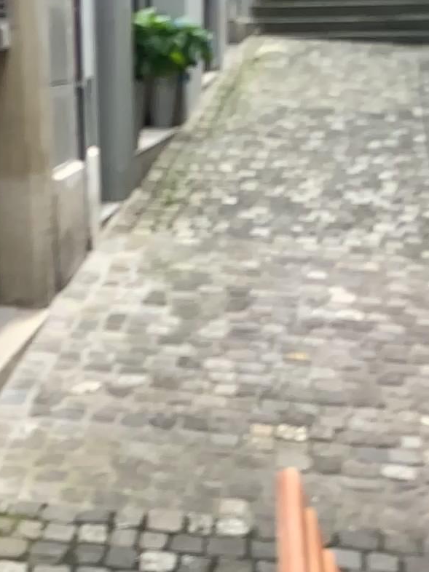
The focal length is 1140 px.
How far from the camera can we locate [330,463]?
10.3 ft

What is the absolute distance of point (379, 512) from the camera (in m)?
2.90

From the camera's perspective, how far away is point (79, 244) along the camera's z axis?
4572 mm

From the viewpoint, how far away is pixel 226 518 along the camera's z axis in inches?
111

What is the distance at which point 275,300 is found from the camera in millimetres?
4496

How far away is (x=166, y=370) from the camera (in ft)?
12.3

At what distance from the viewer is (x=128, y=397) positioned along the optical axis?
3537 millimetres

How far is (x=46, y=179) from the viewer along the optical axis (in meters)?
4.22
